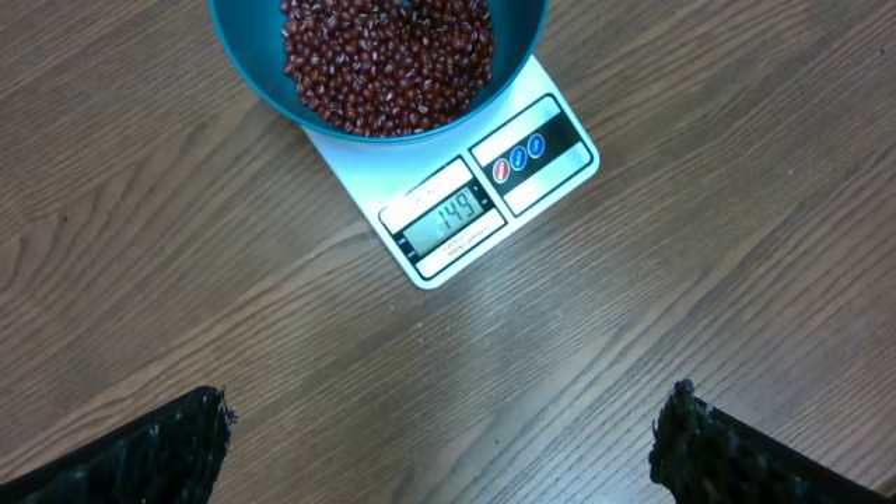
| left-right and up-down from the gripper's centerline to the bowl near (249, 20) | Left by 0.109 m; up by 0.078 m |
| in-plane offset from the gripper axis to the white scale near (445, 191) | Left by 0.003 m; down by 0.023 m |
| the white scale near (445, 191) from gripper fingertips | 0.219 m |
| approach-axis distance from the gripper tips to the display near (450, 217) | 0.212 m |
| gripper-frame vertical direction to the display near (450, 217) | Down |
